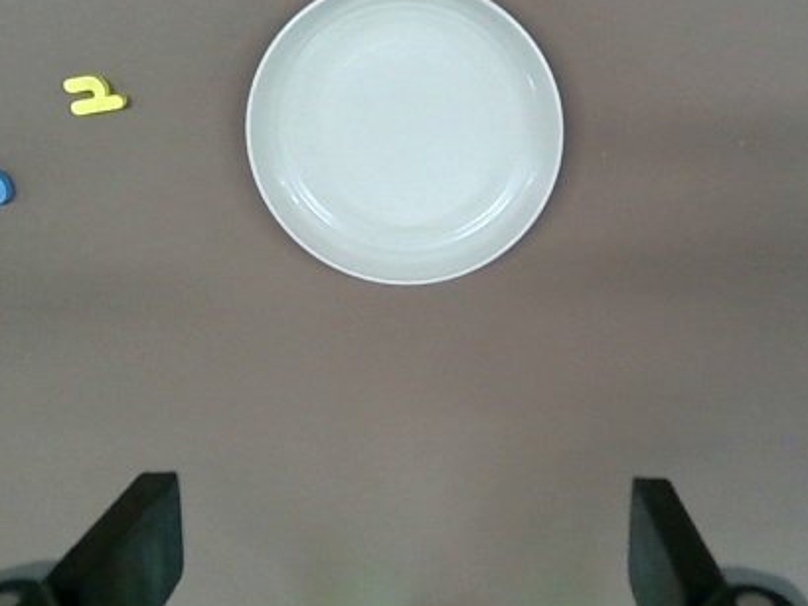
The camera is separated from the beige plate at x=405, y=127 by 498 millimetres.
Measured against the claw, the beige plate lies left.
In gripper coordinates, the vertical delta from the gripper's pointing axis to the beige plate is 78 millimetres up.
